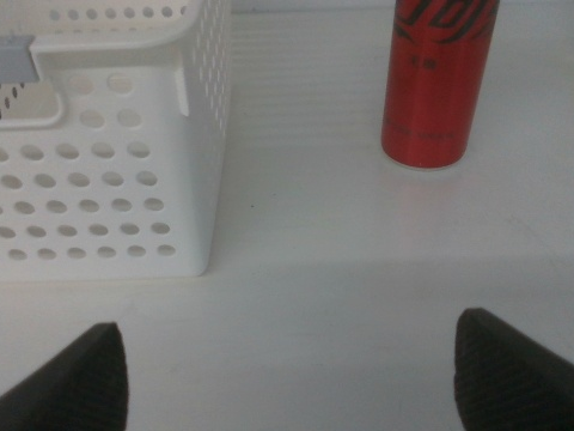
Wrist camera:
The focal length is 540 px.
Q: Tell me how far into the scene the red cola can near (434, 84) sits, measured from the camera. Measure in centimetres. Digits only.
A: 30.5
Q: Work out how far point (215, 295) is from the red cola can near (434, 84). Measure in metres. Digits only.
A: 0.168
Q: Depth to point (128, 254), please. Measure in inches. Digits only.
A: 11.1
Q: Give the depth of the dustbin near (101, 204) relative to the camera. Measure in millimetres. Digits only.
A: 256
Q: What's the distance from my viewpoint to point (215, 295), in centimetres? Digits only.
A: 28.6
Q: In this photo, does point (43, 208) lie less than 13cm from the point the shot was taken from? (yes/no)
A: no
